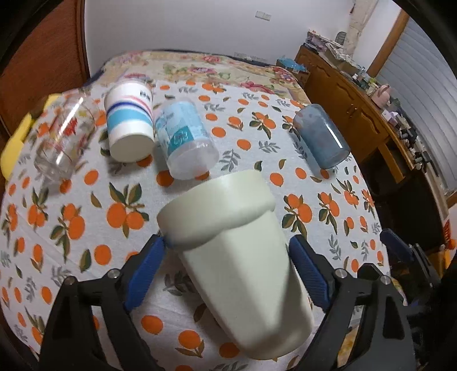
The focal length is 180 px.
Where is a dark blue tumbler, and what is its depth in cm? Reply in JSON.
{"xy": [321, 140], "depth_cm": 23.3}
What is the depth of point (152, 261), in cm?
9.2
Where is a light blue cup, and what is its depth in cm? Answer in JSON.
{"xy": [184, 140], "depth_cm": 15.3}
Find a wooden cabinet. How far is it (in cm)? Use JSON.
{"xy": [357, 114], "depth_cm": 103.0}
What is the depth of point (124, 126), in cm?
14.4
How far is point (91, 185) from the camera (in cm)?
15.8
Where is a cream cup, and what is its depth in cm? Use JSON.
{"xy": [237, 251], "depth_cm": 9.0}
